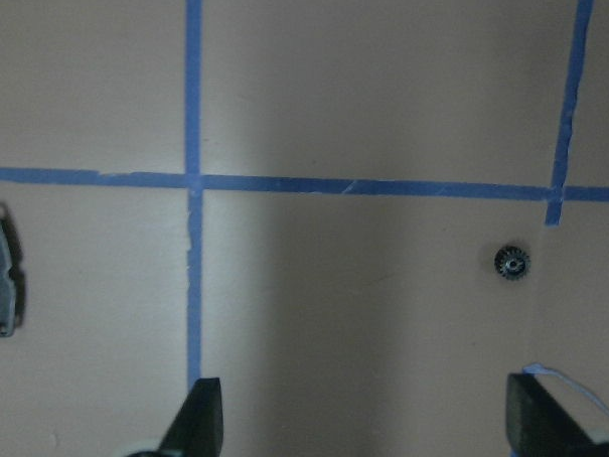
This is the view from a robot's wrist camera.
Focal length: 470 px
[request] For alignment with the small black toothed bearing gear, is a rightward move of the end effector required? Write 1 for yes and 0 for no.
[reply] 1
[request] To aim at the small black toothed bearing gear, must I shift up or down in what my camera sees? Tell me briefly.
[reply] Shift up, then it points at the small black toothed bearing gear.
[request] How far forward until the jaws are level with the small black toothed bearing gear? No need to be exact. Tell me briefly.
[reply] Roughly 0.16 meters ahead of the tips.
